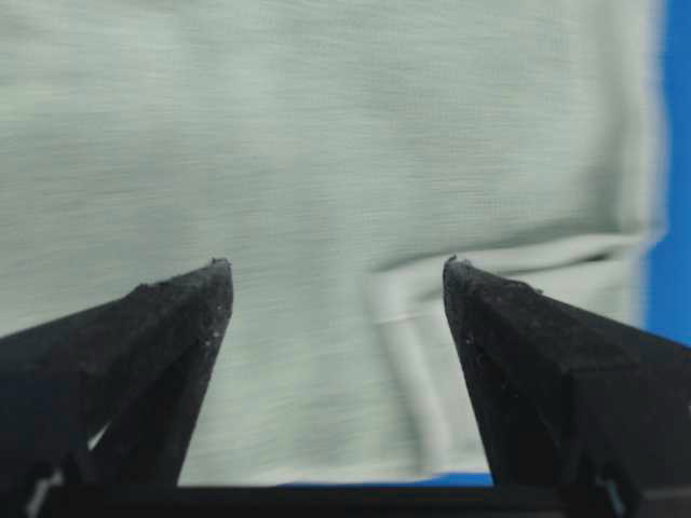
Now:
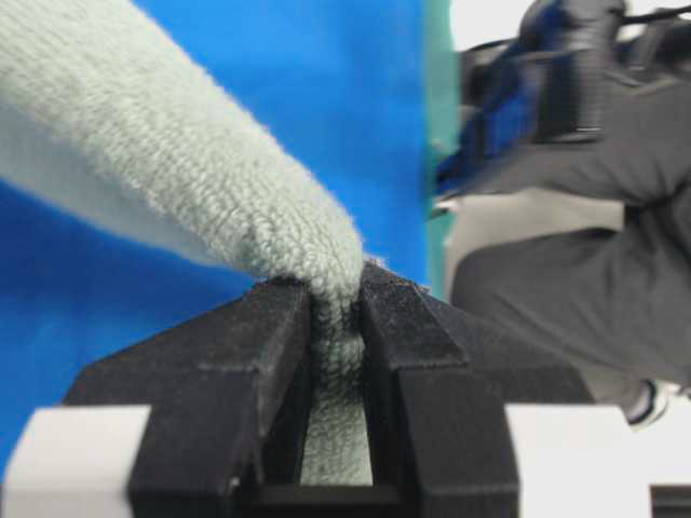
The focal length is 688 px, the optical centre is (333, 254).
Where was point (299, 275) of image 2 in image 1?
moved
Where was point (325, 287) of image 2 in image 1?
moved
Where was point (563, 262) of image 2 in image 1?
out of view
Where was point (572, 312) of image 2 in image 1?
out of view
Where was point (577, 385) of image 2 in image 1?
on the gripper
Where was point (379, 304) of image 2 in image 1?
on the gripper
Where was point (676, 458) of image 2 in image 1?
out of view
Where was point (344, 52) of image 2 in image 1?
out of view
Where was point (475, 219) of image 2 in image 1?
out of view
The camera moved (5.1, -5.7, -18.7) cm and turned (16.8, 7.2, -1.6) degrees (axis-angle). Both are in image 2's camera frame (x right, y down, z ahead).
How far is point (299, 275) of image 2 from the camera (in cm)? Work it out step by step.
Match in image 1: it moved, so can't triangulate
Depth by eye ≈ 13.4 cm
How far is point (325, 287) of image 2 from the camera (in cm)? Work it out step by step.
Match in image 1: it moved, so can't triangulate
Depth by eye ≈ 13.4 cm
